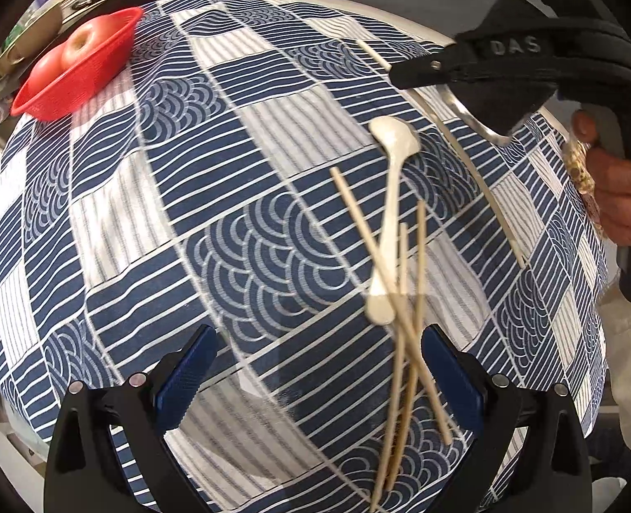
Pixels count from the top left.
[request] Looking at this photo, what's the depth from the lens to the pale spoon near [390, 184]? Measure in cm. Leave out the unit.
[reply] 15.6
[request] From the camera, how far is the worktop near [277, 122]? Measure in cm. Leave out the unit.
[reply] 15.9
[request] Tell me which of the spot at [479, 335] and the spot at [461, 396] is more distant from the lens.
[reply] spot at [479, 335]
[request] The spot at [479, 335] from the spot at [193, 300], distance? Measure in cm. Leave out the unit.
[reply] 18.0
